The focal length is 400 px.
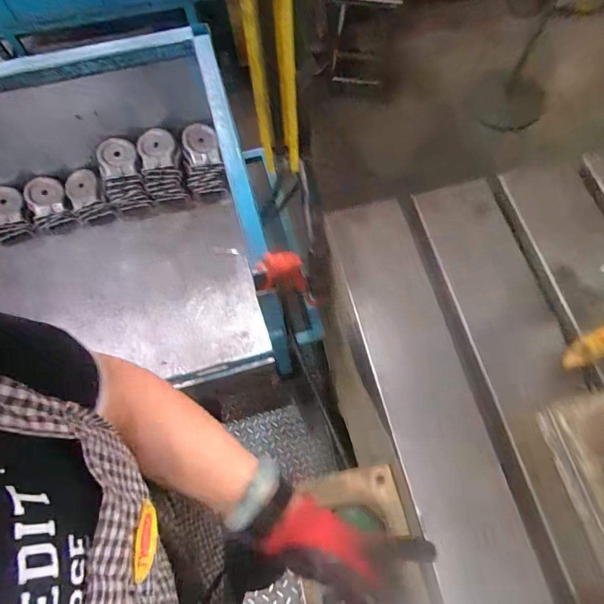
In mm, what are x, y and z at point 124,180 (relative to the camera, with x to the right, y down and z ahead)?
(-446, -305, 993)

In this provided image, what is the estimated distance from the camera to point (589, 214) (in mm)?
640

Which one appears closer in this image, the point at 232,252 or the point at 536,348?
the point at 536,348

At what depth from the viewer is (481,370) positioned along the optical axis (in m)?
0.540

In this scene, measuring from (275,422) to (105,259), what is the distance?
0.694 metres

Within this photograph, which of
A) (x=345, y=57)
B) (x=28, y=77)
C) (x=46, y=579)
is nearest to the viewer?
(x=46, y=579)

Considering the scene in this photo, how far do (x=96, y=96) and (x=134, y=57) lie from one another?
13.4 centimetres

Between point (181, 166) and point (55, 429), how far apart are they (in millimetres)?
885

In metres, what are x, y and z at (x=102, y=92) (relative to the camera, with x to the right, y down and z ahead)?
(-0.429, -0.452, 0.851)

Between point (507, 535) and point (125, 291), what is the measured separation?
3.148 feet

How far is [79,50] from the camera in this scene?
0.757m

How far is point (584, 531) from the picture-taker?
440 millimetres

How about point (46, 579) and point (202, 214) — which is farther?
point (202, 214)

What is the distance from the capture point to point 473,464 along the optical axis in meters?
0.527

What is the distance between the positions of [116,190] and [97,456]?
0.916 metres

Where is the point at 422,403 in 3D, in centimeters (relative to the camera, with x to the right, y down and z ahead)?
(17.3, 14.6, 56.8)

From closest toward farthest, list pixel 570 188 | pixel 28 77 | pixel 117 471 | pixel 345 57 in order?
1. pixel 117 471
2. pixel 570 188
3. pixel 28 77
4. pixel 345 57

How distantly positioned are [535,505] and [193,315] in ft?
2.659

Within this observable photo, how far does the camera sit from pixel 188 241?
1.080 metres

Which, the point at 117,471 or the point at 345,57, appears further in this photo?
the point at 345,57

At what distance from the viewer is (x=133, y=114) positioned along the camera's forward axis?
0.921m

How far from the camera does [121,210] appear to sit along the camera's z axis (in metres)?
1.079

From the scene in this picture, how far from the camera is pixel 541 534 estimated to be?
46.6 cm
